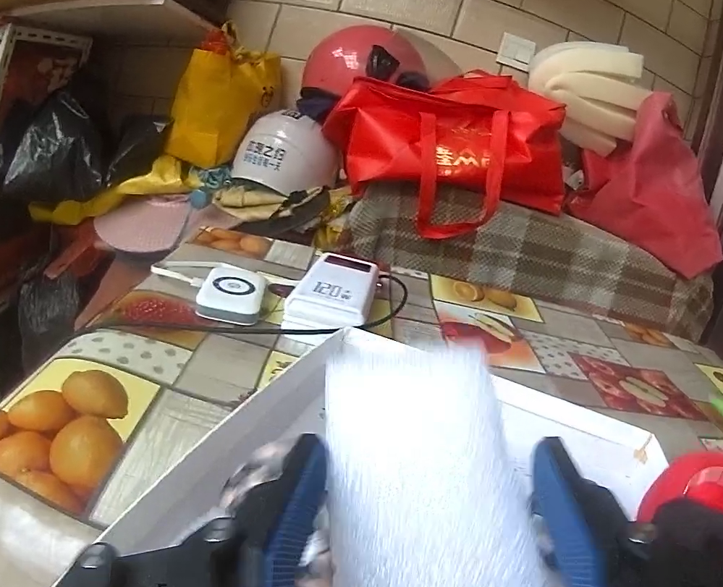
(1) Tell me the distance from the viewpoint to point (494, 216). Answer in a sentence.
Solution: Point (494, 216) sits about 27.9 inches away.
(2) Depth estimate for point (421, 429), please. Answer in a sentence.
Solution: Its depth is about 4.2 inches.
(3) Camera distance of point (95, 327)? Tell me briefly.
Solution: 12.1 inches or so.
(4) How do point (540, 475) and point (326, 140) compare, which is closer to the camera? Answer in a sentence.
Solution: That's point (540, 475).
(5) does point (444, 231) sit further than 60 inches away from the lens
Answer yes or no.
Solution: no
(6) Estimate depth: point (567, 459). Answer in a sentence.
Solution: Its depth is about 3.6 inches.
